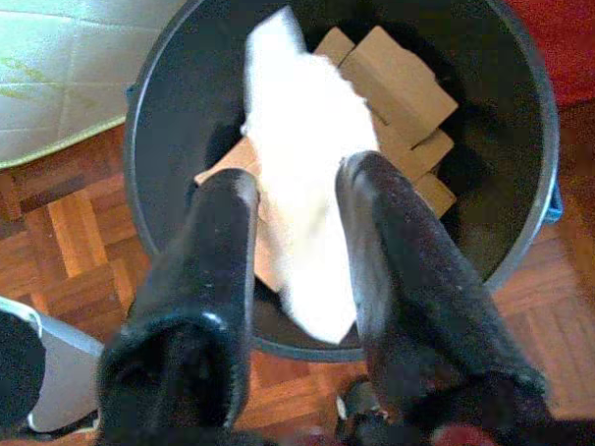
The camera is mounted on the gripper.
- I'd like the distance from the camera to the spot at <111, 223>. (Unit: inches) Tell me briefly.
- It's roughly 26.2 inches from the lens.
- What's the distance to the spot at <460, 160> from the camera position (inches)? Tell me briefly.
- Somewhere near 12.9 inches.
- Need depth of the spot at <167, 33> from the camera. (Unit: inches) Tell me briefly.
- I'd say 11.3 inches.
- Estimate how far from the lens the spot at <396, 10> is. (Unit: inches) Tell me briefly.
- Estimated at 11.8 inches.
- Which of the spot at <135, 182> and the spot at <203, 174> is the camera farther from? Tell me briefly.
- I think the spot at <203, 174>.
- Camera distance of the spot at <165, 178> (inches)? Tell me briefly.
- It's about 13.1 inches away.
